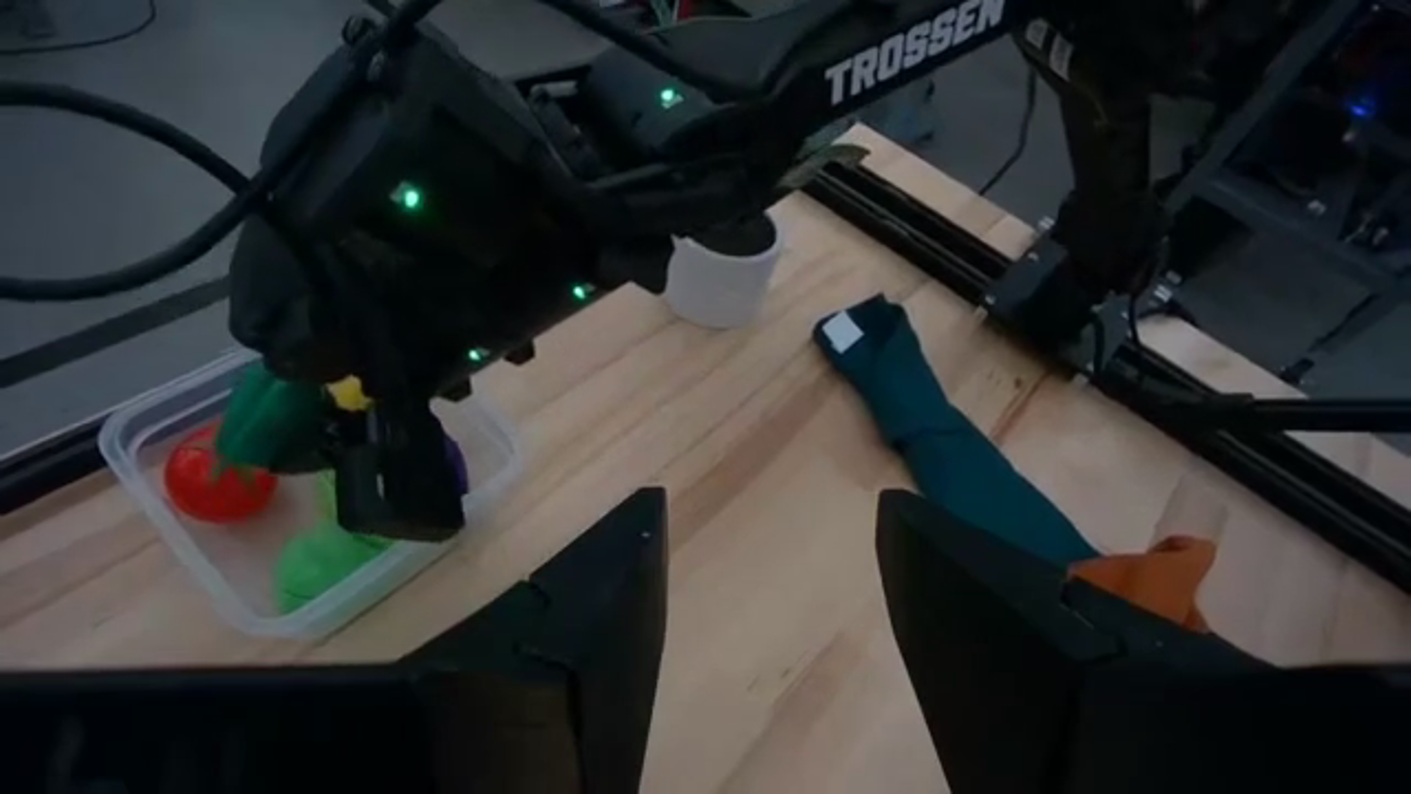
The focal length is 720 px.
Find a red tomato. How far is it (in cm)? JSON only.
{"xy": [217, 492], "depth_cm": 39.0}
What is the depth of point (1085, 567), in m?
0.502
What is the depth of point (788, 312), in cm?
64.7
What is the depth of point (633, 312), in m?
0.606
